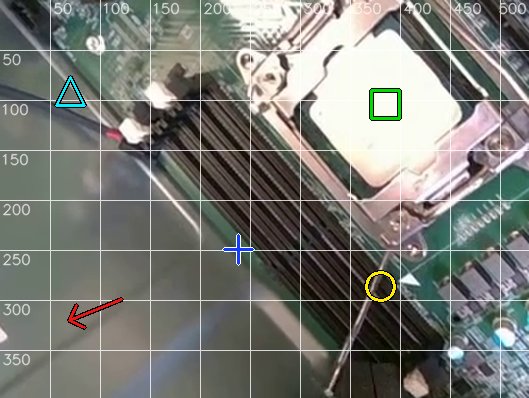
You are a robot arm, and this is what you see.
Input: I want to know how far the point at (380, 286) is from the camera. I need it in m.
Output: 0.216
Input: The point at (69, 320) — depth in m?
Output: 0.177
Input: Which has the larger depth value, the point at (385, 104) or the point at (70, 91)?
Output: point at (70, 91)
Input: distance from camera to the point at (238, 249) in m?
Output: 0.243
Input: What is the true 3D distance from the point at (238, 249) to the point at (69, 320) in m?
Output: 0.084
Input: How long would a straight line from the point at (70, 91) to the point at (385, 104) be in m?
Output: 0.136
